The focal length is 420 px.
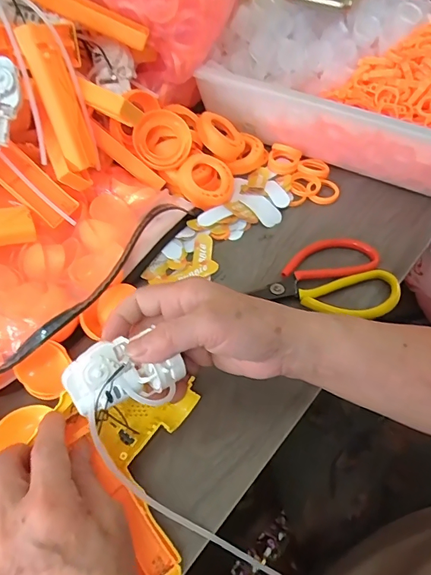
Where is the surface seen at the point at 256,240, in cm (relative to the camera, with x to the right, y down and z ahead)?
(4.1, -4.7, 42.1)

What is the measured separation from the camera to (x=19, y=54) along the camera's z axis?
32.7cm

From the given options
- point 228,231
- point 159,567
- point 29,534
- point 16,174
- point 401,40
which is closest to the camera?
point 29,534

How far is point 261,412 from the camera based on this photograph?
1.040 ft

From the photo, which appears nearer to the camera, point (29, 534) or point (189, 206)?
point (29, 534)

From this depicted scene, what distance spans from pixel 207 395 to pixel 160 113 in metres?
0.281

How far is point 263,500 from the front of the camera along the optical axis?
1.587 feet

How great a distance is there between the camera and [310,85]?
47.7 centimetres

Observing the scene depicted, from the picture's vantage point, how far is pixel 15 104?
1.077ft

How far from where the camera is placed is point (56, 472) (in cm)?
22.1

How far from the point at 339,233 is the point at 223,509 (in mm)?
269

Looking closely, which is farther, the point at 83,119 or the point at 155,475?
the point at 83,119

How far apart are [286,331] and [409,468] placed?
258mm

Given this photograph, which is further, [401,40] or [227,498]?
[401,40]

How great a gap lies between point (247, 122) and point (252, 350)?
324 mm

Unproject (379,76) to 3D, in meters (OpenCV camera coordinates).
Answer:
(0.172, -0.222, 0.444)

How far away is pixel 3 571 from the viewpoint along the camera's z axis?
19.5 cm

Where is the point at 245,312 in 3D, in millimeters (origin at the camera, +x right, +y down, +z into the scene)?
(18, 15, 258)

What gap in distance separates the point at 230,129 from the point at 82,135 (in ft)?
0.580

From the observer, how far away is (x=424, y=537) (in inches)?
11.68

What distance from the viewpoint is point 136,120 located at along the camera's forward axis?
0.367 meters

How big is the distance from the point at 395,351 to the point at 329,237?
0.549 ft

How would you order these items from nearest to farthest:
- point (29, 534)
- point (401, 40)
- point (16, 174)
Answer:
point (29, 534) → point (16, 174) → point (401, 40)
